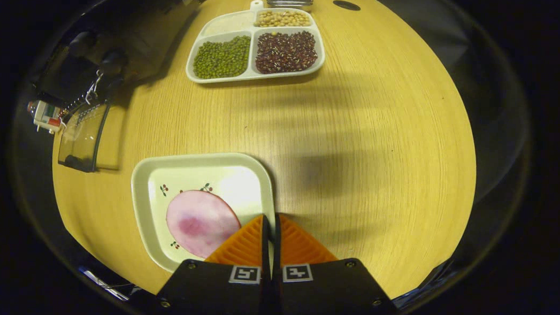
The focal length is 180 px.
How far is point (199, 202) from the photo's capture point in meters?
0.157

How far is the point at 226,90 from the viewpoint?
0.598 ft

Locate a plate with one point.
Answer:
(207, 178)

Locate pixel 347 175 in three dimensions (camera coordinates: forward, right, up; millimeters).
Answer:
(165, 69, -21)

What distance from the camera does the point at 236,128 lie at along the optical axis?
177 millimetres

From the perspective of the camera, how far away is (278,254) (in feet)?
0.288

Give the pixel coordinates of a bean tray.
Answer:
(256, 44)

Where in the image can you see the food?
[200, 223]

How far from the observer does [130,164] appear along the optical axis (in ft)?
0.593

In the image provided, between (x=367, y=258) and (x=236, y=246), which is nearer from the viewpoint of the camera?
(x=236, y=246)

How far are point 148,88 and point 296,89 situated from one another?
0.231 m

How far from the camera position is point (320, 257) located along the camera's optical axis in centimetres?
8.2

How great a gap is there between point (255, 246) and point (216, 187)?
0.087 metres

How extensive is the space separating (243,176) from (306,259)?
107mm

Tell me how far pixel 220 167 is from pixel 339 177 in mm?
121

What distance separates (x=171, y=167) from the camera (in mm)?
166

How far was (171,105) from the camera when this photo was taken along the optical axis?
187 millimetres

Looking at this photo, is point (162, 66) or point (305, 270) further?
point (162, 66)

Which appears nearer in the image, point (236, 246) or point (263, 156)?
point (236, 246)

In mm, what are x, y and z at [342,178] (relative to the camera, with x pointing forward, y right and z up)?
(165, 64, -25)
